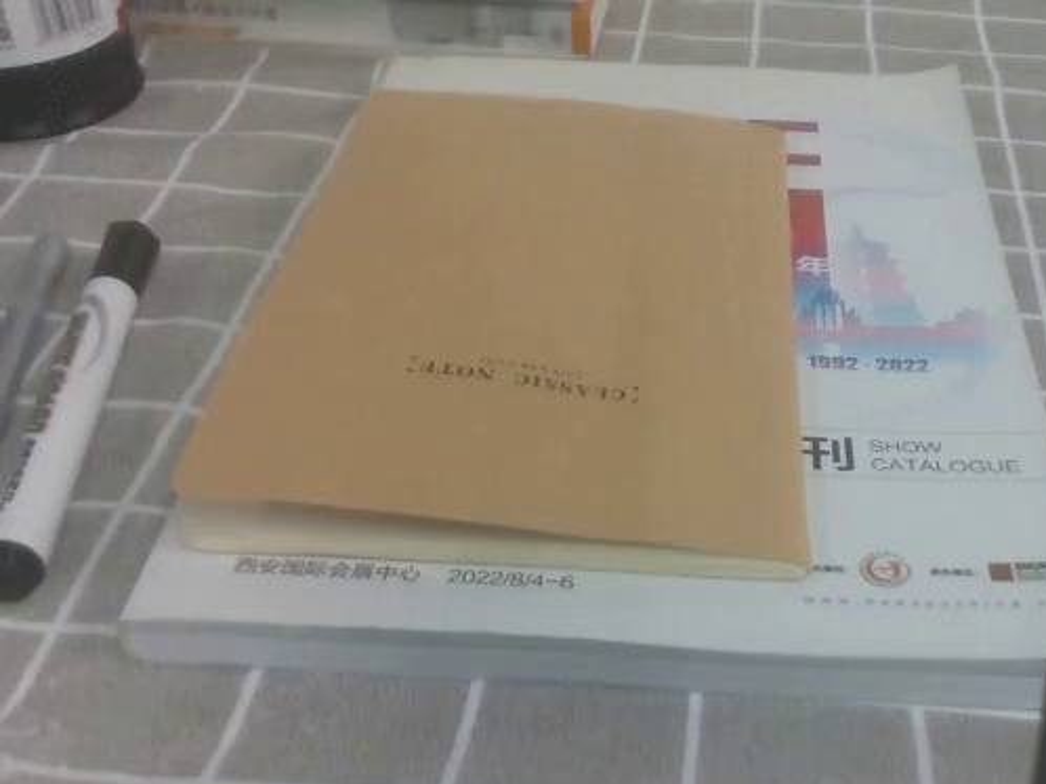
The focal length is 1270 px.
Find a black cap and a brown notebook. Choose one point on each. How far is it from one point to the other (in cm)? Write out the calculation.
Black cap: at (129, 253), depth: about 38.0 cm
Brown notebook: at (515, 352), depth: about 33.3 cm
Difference across the image: about 12.5 cm
Depth difference = 38.0 - 33.3 = 4.7 cm
Distance = sqrt(difference across the image^2 + depth difference^2) = sqrt(12.5^2 + 4.7^2) = 13.4 cm
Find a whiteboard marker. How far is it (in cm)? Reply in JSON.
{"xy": [53, 446], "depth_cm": 31.3}
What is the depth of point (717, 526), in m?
0.296
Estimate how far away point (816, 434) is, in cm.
33.3
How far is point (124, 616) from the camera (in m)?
0.276
